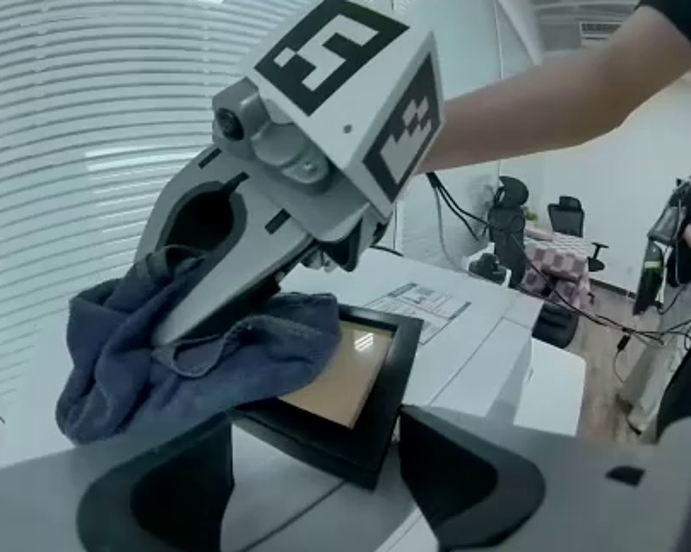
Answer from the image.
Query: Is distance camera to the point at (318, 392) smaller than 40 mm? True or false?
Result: False
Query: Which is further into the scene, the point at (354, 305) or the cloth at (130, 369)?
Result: The point at (354, 305)
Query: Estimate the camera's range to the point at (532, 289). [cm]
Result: Approximately 171.0 cm
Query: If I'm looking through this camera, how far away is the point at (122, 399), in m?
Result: Approximately 0.076 m
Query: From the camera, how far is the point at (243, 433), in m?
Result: Approximately 0.098 m
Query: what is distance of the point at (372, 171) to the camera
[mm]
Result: Approximately 108 mm
